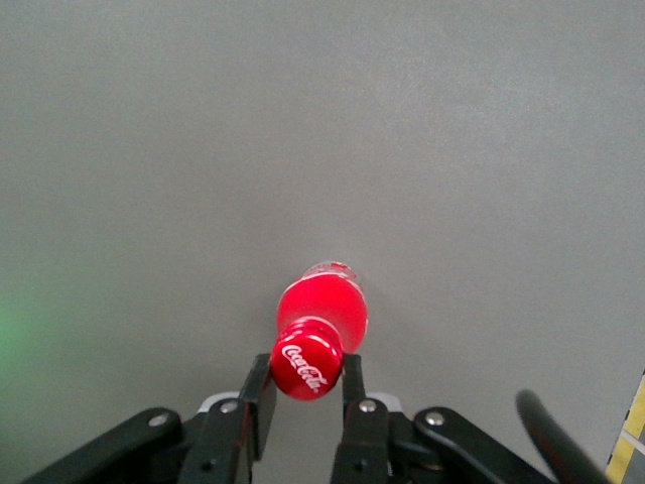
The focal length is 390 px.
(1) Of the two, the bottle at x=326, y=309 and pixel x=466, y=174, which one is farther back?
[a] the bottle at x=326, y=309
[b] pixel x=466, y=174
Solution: [b]
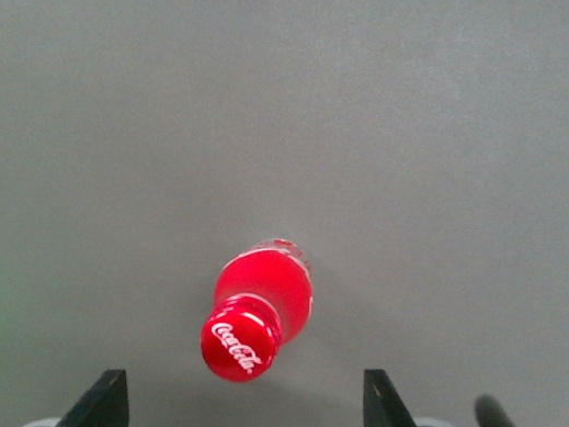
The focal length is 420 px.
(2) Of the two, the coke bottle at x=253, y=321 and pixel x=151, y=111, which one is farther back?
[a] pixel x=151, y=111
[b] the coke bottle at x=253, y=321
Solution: [a]
